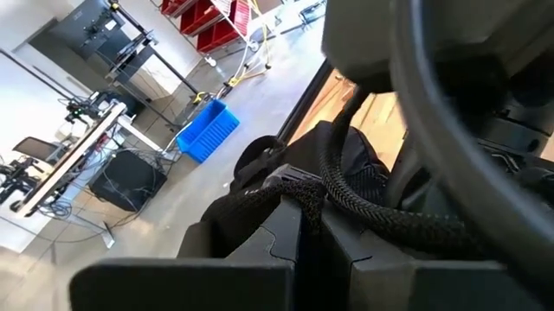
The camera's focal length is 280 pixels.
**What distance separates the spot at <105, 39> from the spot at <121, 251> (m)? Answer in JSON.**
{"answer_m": 2.02}

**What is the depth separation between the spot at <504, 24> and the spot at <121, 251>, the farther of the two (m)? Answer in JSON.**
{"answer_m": 2.24}

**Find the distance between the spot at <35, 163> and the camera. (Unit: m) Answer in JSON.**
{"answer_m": 2.68}

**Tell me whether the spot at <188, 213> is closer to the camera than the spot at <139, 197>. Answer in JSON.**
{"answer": true}

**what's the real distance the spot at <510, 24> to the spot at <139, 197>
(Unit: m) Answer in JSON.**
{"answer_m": 2.94}

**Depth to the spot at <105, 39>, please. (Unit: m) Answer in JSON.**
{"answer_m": 2.71}

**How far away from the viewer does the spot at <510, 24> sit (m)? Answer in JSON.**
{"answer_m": 0.08}

